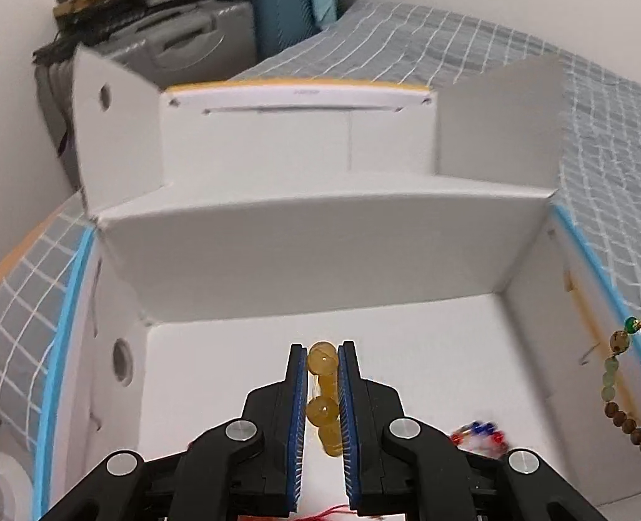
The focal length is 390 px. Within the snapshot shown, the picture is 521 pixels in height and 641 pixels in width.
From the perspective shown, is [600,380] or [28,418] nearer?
[600,380]

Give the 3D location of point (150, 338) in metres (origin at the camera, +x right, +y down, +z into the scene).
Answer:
(-0.139, 0.063, 0.290)

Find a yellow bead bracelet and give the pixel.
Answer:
(323,400)

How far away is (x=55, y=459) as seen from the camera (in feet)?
0.41

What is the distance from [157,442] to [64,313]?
4.88 inches

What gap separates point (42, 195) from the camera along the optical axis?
68.6 cm

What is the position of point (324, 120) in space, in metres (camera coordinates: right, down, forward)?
(0.005, -0.165, 0.435)

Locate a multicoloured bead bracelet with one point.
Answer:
(477, 433)

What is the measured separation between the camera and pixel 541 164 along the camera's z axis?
0.27 m

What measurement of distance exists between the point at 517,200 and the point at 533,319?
0.354ft

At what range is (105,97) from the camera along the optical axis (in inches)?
9.30

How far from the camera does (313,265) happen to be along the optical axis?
27.5cm

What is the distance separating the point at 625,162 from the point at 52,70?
1.11 m

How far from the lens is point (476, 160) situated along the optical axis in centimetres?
37.6

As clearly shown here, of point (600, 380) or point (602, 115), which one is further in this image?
point (602, 115)

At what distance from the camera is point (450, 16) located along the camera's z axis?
922mm

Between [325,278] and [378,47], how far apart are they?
2.412ft

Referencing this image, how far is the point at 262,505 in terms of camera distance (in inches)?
2.37

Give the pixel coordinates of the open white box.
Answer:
[323,244]

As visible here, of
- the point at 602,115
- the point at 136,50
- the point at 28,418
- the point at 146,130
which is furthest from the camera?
the point at 602,115
